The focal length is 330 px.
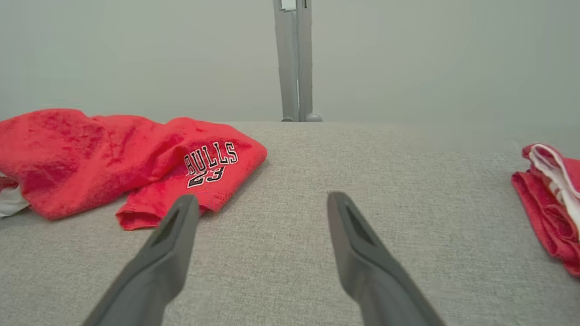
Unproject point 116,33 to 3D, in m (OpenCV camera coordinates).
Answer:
(-0.393, -0.295, 0.704)

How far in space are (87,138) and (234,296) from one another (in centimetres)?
21.5

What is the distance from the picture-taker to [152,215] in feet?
0.867

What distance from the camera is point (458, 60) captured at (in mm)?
640

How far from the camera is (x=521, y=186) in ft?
0.944

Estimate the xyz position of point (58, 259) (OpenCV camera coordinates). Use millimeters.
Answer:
(-188, 78, 240)

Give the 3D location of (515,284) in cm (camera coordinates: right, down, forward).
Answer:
(13.8, 7.5, 21.1)

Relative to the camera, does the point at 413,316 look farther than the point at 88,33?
No

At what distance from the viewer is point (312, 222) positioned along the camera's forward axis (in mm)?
260

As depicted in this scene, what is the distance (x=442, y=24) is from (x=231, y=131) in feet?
1.562

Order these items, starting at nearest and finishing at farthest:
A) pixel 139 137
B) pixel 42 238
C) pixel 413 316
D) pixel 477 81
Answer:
pixel 413 316 < pixel 42 238 < pixel 139 137 < pixel 477 81

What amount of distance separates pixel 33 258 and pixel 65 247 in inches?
1.08

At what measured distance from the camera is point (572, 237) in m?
0.224

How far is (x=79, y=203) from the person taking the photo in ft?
0.912

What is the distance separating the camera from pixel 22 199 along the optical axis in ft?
0.921

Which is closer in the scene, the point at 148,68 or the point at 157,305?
the point at 157,305

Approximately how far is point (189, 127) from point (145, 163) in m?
0.069

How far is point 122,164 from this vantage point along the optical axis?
0.293 meters

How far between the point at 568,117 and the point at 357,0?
0.454 metres

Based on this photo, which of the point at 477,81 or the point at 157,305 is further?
the point at 477,81

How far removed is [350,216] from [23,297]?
0.846ft

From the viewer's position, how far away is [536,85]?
0.640 m

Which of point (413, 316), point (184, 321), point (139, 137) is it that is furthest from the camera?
point (139, 137)
